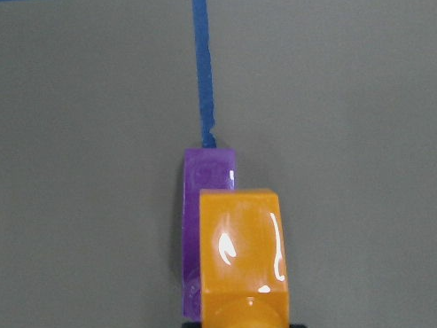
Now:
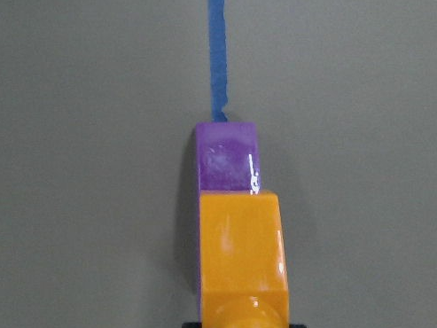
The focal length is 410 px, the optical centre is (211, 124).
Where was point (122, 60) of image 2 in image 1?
[124, 93]
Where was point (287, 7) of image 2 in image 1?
[265, 37]
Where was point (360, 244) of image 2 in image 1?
[335, 243]
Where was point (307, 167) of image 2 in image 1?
[286, 177]
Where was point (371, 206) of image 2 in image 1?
[345, 210]
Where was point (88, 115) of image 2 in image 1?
[97, 141]
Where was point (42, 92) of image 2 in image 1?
[60, 123]
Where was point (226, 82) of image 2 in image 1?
[213, 106]
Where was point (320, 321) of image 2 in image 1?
[301, 310]
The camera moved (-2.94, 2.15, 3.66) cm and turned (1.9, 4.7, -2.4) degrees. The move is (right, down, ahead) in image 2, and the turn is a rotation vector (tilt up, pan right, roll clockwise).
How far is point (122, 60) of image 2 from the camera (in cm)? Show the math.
Match in image 1: (124, 93)
Lens distortion: small
Without the rotation = (124, 93) rotated by (-1.9, -4.7, 2.4) degrees = (90, 102)
Parallax in y = 102 - 60 = 42 px
Pixels from centre = 102 - 124 = -22 px
Depth = (focal length * move down - pixels from centre * move ahead) / parallax = (410 * 2.15 - (-22) * 3.66) / 42 = (881.5 - (-80.52)) / 42 = 962.02 / 42 = 22.9 cm
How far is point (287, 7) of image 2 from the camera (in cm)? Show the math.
Match in image 1: (265, 37)
Lens distortion: small
Without the rotation = (265, 37) rotated by (-1.9, -4.7, 2.4) degrees = (234, 53)
Parallax in x = 234 - 287 = -53 px
Pixels from centre = 234 - 211 = 23 px
Depth = (focal length * move right - pixels from centre * move ahead) / parallax = (410 * (-2.94) - 23 * 3.66) / (-53) = (-1205.4 - 84.18) / (-53) = -1289.58 / (-53) = 24.3 cm
